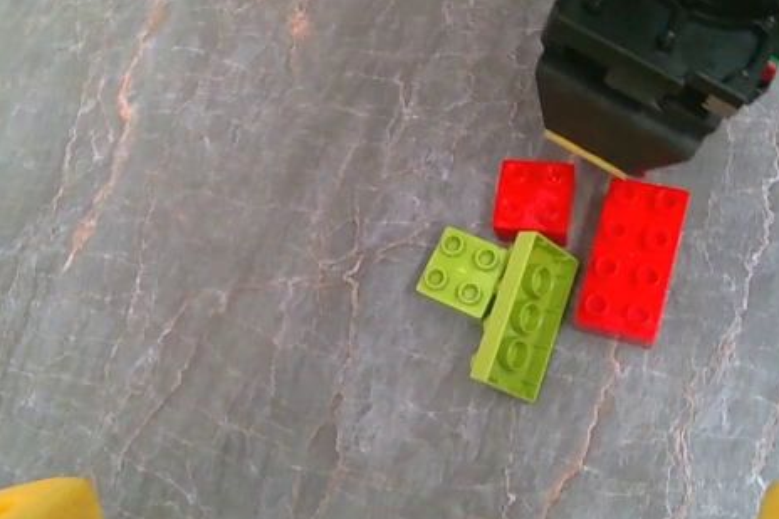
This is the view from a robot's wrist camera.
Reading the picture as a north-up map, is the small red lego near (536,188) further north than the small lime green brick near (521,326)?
yes
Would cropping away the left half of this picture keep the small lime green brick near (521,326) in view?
yes
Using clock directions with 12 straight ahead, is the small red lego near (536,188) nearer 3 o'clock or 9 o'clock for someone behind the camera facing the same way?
3 o'clock
